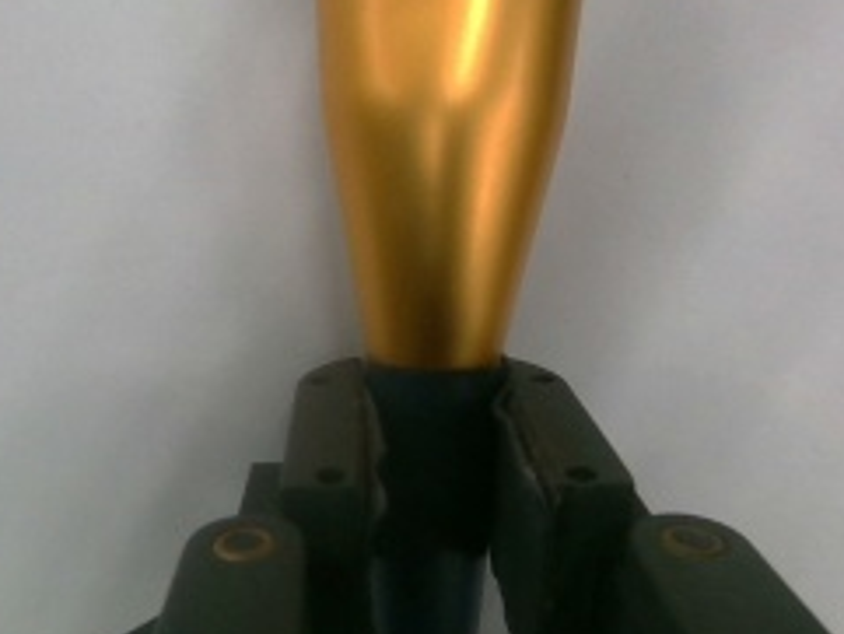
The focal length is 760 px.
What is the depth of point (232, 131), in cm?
10.2
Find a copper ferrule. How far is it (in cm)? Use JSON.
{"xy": [443, 26], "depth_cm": 7.0}
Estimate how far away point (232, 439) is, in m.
0.109
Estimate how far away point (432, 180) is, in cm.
7.5
